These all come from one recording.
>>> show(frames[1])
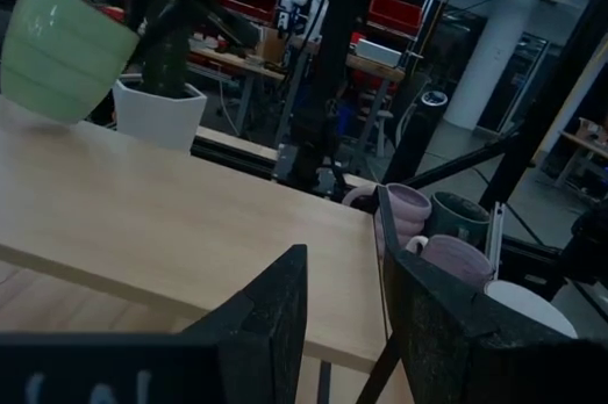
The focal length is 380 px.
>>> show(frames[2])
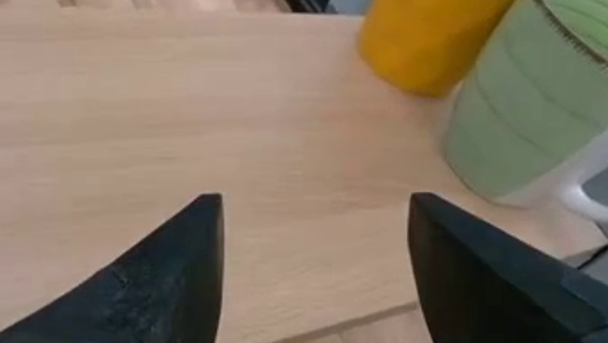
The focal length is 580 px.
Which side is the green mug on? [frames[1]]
left

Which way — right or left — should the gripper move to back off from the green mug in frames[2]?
left

